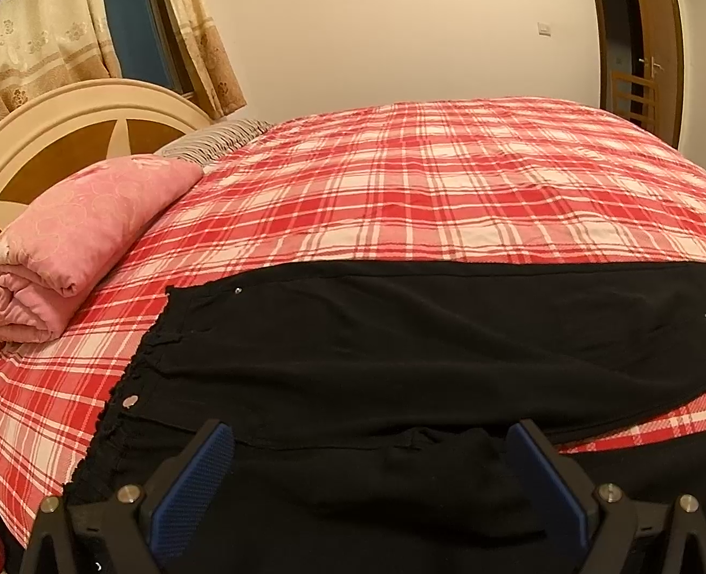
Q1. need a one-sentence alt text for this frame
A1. A gripper reaches over black pants laid flat on a bed with a red and white plaid cover.

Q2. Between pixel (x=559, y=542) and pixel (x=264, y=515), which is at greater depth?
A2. That's pixel (x=264, y=515).

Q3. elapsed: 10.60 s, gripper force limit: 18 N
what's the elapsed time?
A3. 10.60 s

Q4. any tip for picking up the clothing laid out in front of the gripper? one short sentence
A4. Pinch the fabric firmly at the waistband and lift slowly so it doesn't bunch up or drag the cover underneath.

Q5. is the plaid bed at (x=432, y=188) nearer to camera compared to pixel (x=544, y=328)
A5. No

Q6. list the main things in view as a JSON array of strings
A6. ["bed", "plaid bedspread", "black pants", "folded pink bedding", "pillow", "headboard", "curtains", "door", "wall", "gripper jaws"]

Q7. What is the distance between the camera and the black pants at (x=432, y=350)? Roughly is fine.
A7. Close to 24 cm.

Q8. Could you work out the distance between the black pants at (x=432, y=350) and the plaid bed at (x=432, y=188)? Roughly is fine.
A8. About 32 cm.

